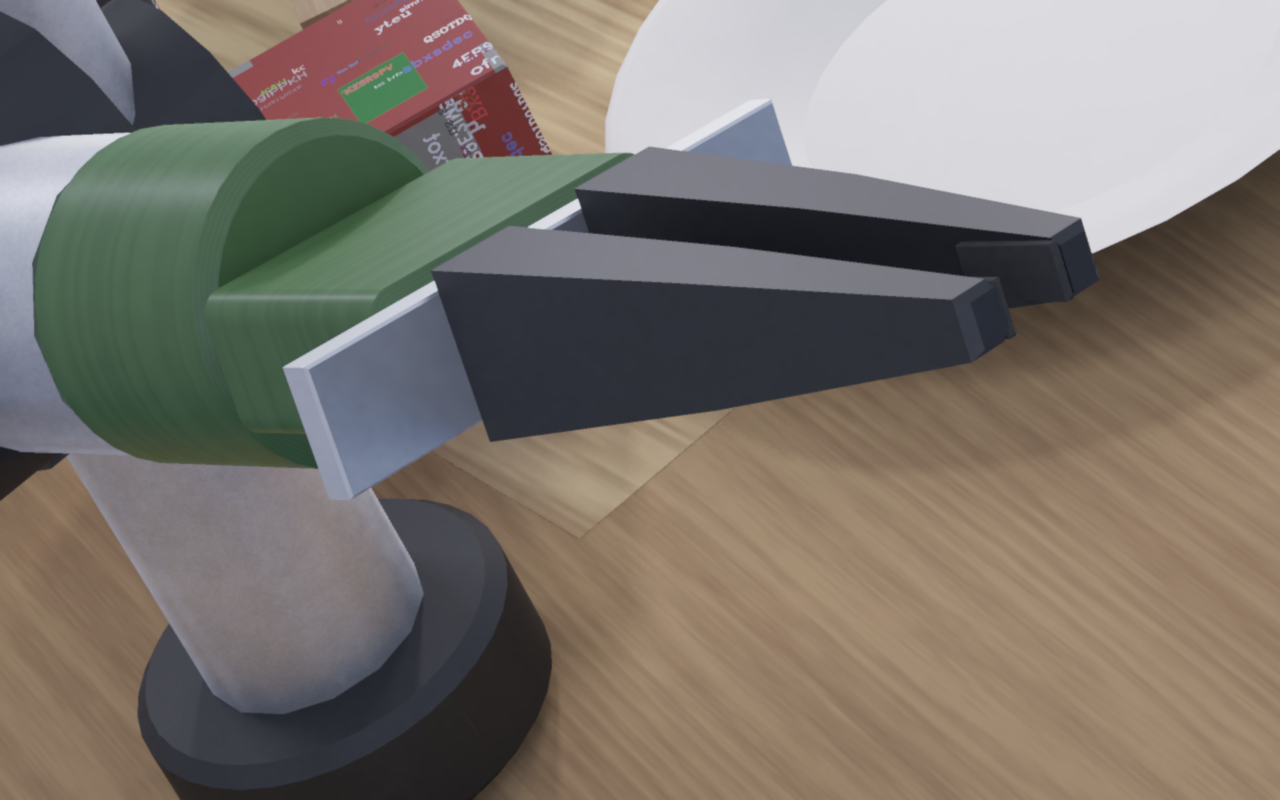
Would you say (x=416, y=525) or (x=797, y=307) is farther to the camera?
(x=416, y=525)

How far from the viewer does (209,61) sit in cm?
106.9

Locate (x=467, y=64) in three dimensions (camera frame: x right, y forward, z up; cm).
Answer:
(-4.3, 124.0, 8.4)

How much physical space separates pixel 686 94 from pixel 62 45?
0.979ft

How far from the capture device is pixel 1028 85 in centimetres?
127.1

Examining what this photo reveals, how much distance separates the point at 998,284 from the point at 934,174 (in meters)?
0.565

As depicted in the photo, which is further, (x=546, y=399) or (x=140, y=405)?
(x=140, y=405)

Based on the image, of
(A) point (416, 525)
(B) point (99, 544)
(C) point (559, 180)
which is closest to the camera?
(C) point (559, 180)

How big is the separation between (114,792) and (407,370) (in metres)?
0.472

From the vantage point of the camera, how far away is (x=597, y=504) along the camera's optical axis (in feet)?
3.988

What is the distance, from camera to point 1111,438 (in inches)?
45.57

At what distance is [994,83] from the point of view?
127.8 centimetres

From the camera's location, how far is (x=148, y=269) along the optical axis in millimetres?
810

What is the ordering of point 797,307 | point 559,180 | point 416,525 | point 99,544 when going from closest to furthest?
point 797,307
point 559,180
point 416,525
point 99,544

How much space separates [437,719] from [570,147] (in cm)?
25.5

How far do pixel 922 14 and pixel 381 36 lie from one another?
0.150 m

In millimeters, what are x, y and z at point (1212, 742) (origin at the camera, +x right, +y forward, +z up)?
(124, 1066, -74)

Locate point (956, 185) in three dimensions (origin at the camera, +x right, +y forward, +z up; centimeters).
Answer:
(8.0, 125.1, 5.4)

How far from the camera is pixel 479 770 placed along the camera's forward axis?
114.3 cm

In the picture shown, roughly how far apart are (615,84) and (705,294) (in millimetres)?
595

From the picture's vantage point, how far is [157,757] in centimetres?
115.5

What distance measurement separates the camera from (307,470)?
3.658 ft

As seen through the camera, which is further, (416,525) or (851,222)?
(416,525)
